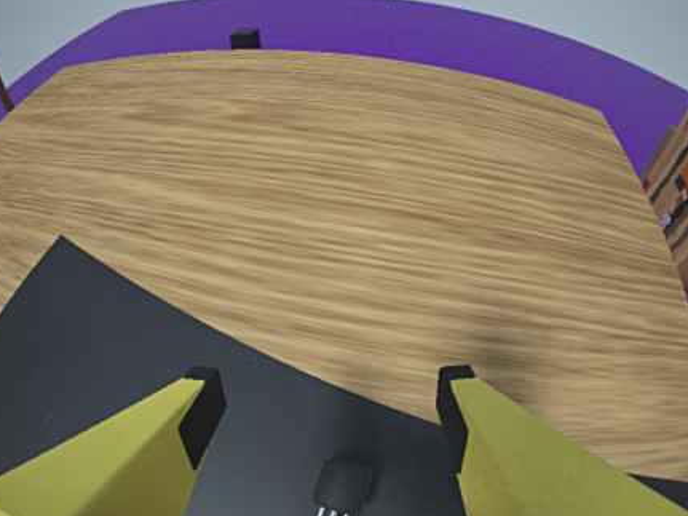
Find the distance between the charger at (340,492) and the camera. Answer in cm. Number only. 15.4
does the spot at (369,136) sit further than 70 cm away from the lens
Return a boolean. false
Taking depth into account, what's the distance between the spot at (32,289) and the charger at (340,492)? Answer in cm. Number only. 31.6
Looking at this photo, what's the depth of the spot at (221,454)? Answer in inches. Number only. 7.4
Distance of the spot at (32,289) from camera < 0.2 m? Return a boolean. false
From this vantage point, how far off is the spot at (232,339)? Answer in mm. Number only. 235
